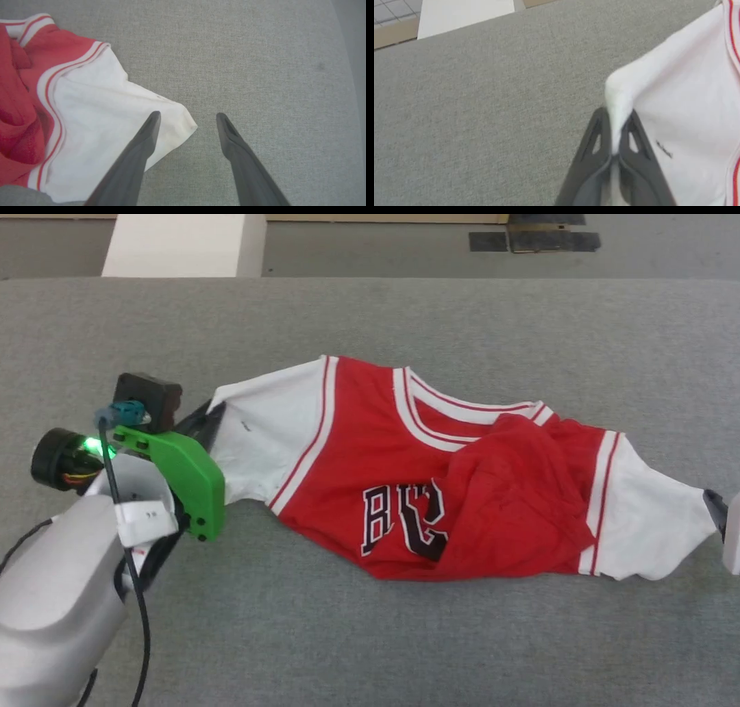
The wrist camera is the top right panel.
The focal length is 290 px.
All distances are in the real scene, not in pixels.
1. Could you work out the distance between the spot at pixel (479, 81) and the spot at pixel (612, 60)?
It comes to 11.7 cm.
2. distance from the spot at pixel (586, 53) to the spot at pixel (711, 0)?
Roughly 13.4 cm.
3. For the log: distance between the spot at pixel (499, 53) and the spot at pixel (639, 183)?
My estimate is 23.4 cm.
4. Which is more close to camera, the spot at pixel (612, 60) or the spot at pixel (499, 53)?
Pretty sure it's the spot at pixel (612, 60).
